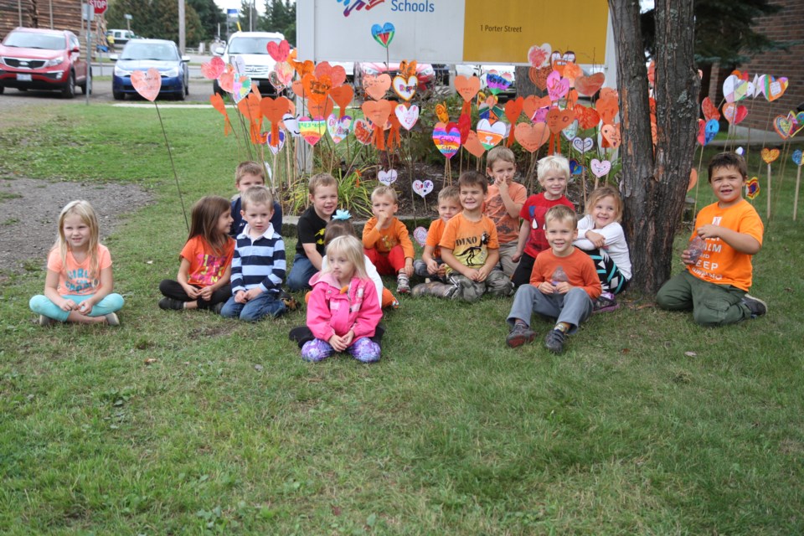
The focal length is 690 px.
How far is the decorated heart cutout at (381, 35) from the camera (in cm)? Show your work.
Opposite edges: (384, 22), (384, 48)
Physical size: about 23.9 cm
Size in the image = 48 - 22 = 26 px
Distance from the camera = focal length * physical size / size in the image = 690 * 23.9 / 26 = 634.3 cm
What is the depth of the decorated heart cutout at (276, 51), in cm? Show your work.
Opposite edges: (266, 48), (290, 48)
Physical size: about 21.4 cm
Size in the image = 290 - 266 = 24 px
Distance from the camera = focal length * physical size / size in the image = 690 * 21.4 / 24 = 615.2 cm
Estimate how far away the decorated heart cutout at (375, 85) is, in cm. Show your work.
Opposite edges: (362, 85), (391, 85)
Physical size: about 25.2 cm
Size in the image = 391 - 362 = 29 px
Distance from the camera = focal length * physical size / size in the image = 690 * 25.2 / 29 = 599.6 cm
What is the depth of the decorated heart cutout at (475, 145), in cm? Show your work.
Opposite edges: (469, 131), (482, 155)
Physical size: about 23.6 cm
Size in the image = sqrt((482 - 469)^2 + (155 - 131)^2) = 27 px
Distance from the camera = focal length * physical size / size in the image = 690 * 23.6 / 27 = 603.1 cm
